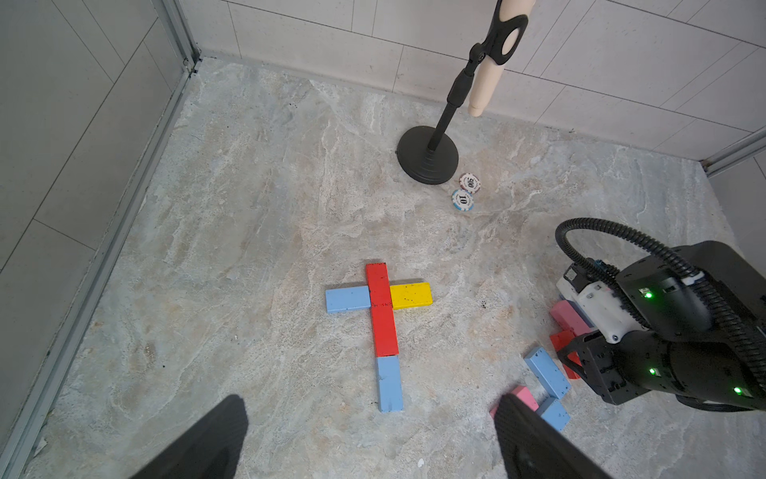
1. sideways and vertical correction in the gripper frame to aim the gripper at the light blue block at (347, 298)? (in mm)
left 33; down 126
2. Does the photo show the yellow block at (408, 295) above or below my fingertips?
above
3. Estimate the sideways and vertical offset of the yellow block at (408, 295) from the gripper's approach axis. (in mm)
right 50; down 131
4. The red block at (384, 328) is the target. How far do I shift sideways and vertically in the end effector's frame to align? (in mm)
right 16; down 156
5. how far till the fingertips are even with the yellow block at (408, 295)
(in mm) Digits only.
243
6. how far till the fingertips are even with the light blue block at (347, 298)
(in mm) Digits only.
229
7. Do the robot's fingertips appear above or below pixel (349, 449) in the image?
above
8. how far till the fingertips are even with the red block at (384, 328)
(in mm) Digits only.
208
